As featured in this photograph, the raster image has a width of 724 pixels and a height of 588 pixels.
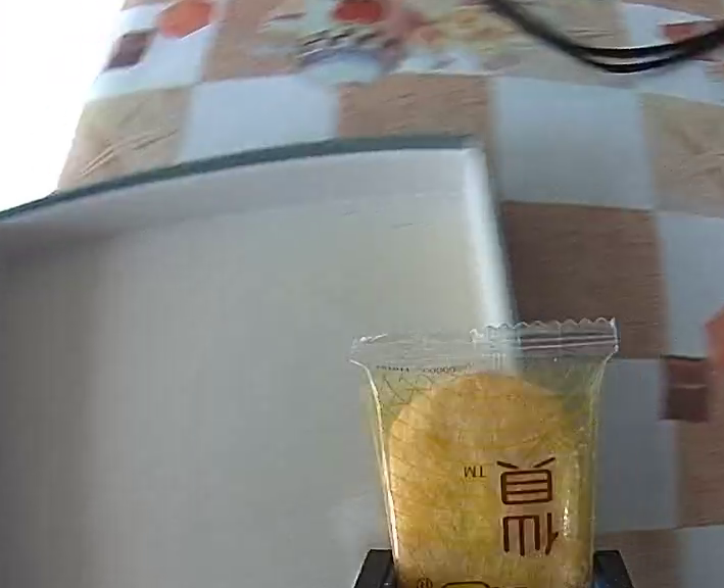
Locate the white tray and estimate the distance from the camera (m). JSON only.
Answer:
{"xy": [28, 347], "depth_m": 0.233}

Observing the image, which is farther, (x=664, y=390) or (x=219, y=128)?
(x=219, y=128)

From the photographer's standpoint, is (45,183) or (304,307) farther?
(45,183)

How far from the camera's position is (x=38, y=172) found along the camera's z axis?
10.64 inches

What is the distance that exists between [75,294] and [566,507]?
8.33 inches

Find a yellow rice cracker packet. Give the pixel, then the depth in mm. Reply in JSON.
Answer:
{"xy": [485, 534], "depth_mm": 101}

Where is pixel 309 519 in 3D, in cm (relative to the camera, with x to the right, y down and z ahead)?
(-1.9, 7.4, 20.1)

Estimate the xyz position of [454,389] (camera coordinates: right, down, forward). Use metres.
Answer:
(0.016, 0.016, 0.106)

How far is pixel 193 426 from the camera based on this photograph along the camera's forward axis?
0.709ft

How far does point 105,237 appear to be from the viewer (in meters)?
0.247

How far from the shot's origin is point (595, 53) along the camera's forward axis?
0.263 m

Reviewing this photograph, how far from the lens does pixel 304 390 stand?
0.713 feet

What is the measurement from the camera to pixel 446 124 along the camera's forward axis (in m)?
0.256

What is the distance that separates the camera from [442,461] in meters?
0.104

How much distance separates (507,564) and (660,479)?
0.129 metres

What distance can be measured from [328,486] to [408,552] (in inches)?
4.10

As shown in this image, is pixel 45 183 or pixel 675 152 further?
pixel 45 183

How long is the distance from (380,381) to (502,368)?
2.2 centimetres

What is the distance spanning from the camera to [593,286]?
0.226 m
